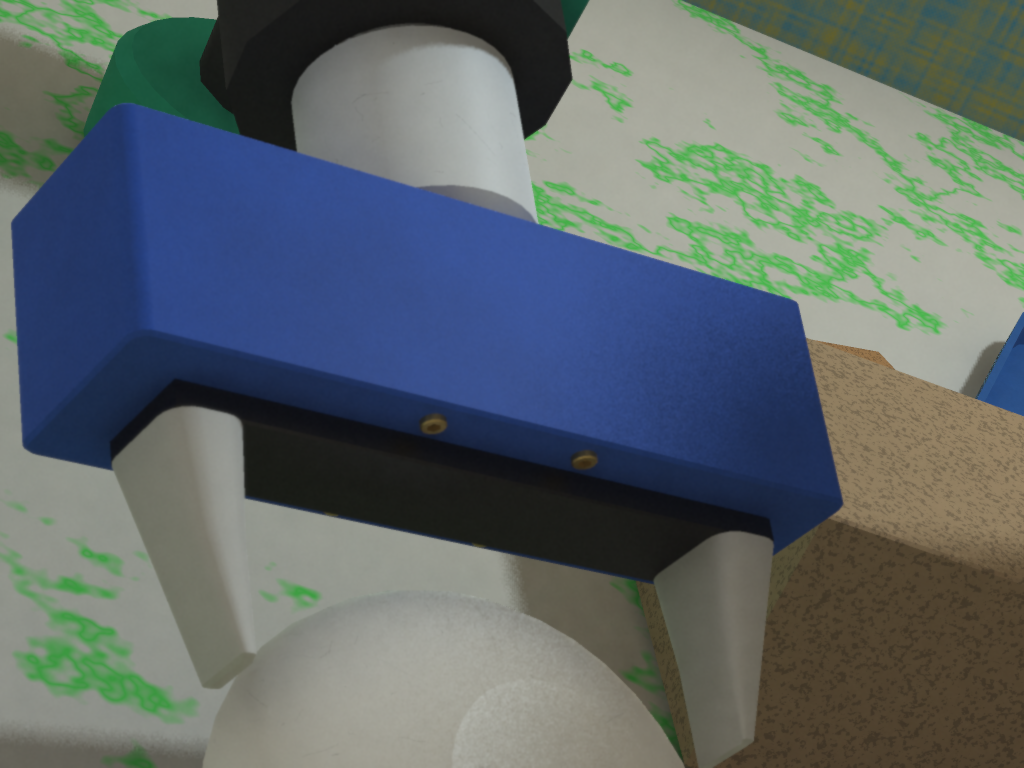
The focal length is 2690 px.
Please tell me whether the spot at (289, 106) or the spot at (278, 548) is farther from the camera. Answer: The spot at (278, 548)
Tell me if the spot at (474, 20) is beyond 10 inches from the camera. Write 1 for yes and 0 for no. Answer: 1
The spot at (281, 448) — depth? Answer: 18.4 inches
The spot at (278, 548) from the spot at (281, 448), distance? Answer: 7.7 inches
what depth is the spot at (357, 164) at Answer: 20.2 inches
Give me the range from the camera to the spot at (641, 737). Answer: 18.7 inches
